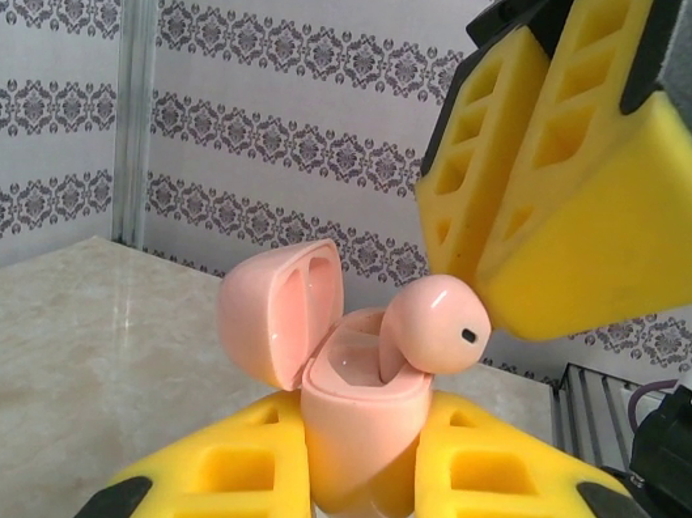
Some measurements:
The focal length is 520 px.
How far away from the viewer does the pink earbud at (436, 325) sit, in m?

0.077 meters

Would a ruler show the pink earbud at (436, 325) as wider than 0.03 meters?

no

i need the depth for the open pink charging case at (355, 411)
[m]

0.073 meters

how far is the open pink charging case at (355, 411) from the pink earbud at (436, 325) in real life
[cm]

1.7 centimeters

